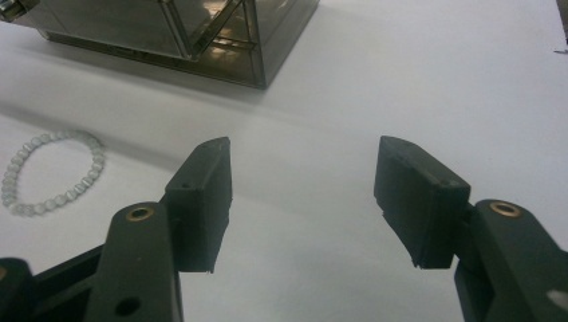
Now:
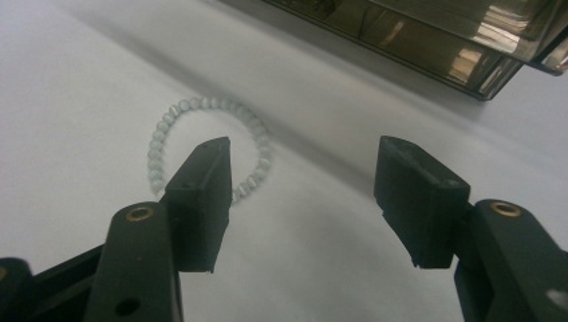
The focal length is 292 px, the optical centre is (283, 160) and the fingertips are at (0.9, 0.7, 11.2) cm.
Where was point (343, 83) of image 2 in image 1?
[165, 100]
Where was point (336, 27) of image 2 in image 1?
[162, 61]
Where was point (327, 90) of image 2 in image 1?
[152, 107]
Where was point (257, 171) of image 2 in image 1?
[90, 173]
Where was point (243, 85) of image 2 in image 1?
[86, 117]
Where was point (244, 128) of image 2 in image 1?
[86, 147]
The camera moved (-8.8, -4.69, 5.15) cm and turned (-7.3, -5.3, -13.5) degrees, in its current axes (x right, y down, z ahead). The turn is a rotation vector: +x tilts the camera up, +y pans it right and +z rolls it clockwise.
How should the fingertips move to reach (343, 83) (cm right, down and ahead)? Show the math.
In image 1: (165, 100)
Lens distortion: small
Corrected for the turn = (165, 100) rotated by (7.3, 5.3, 13.5) degrees = (213, 39)
Shift in x = 213 − 343 = -130 px
Pixels from centre = 213 − 283 = -70 px
Depth = (focal length × move right − pixels from centre × move ahead) / shift = (292 × (-8.8) − (-70) × 5.15) / (-130) = (-2569.6 − (-360.5)) / (-130) = -2209.1 / (-130) = 17.0 cm
Right of the camera = (x − centre x) × depth / focal length = (343 − 283) × 17.0 / 292 = 3.5 cm
Down from the camera = (y − centre y) × depth / focal length = (83 − 160) × 17.0 / 292 = -4.5 cm
Offset = (right, down, depth) − fingertips = (3.5, -4.5, 17.0) − (0.9, 0.7, 11.2) = (2.6, -5.2, 5.8) cm
Between the fingers? no
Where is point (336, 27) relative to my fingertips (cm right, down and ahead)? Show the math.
In image 1: (162, 61)
Lens distortion: small
Corrected for the turn = (162, 61) rotated by (7.3, 5.3, 13.5) degrees = (218, -2)
Shift in x = 218 − 336 = -118 px
Pixels from centre = 218 − 283 = -65 px
Depth = (focal length × move right − pixels from centre × move ahead) / shift = (292 × (-8.8) − (-65) × 5.15) / (-118) = (-2569.6 − (-334.75)) / (-118) = -2234.85 / (-118) = 18.9 cm
Right of the camera = (x − centre x) × depth / focal length = (336 − 283) × 18.9 / 292 = 3.4 cm
Down from the camera = (y − centre y) × depth / focal length = (27 − 160) × 18.9 / 292 = -8.6 cm
Offset = (right, down, depth) − fingertips = (3.4, -8.6, 18.9) − (0.9, 0.7, 11.2) = (2.5, -9.3, 7.7) cm
Between the fingers? no
